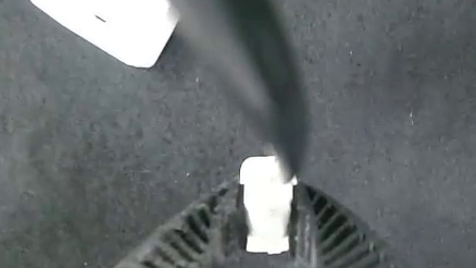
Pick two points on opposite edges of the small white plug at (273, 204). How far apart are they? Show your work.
True size ~ 1.2 cm
Edges: (243, 204), (290, 204)
Apparent size = 290 - 243 = 47 px
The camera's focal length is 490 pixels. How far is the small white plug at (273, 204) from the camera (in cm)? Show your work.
Depth = focal length * true size / apparent size = 490 * 1.2 / 47 = 12.5 cm
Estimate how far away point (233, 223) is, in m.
0.117
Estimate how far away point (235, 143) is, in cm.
20.5
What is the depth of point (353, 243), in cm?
10.5
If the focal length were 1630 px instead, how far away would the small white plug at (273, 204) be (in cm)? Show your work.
Depth = focal length * true size / apparent size = 1630 * 1.2 / 47 = 41.6 cm
